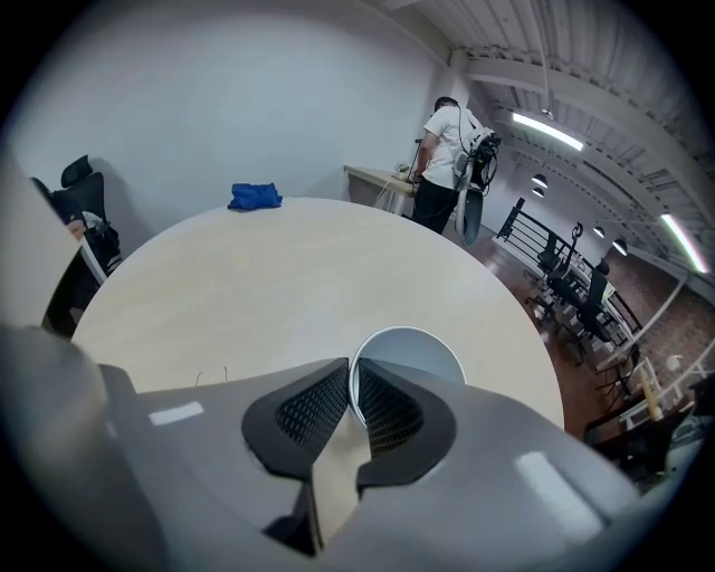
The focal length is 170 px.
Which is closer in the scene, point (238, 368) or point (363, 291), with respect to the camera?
point (238, 368)

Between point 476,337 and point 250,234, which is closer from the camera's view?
point 476,337

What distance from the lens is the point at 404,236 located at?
0.383 metres

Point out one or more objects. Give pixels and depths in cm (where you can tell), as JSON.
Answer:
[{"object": "round beige table", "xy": [279, 268], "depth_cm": 22.9}, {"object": "white paper cup", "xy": [407, 351]}, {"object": "person", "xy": [447, 158]}]

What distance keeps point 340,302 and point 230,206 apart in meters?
0.372

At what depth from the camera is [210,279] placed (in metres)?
0.186

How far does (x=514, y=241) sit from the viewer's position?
9.701 feet

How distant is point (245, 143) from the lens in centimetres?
94.9

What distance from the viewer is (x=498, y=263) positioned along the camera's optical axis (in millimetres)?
2107

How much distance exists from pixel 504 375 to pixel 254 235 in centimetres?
45.7

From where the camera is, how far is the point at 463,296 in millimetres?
272

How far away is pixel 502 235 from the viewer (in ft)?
10.285

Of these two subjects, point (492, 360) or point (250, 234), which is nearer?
point (492, 360)

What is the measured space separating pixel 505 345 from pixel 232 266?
436 millimetres

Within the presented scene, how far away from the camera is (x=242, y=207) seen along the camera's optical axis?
33.0cm

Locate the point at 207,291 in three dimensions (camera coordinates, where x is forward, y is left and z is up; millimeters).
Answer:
(174, 197, -12)

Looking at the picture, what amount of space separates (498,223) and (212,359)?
5.067m

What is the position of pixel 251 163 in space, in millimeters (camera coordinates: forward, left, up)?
(1064, 875, 958)
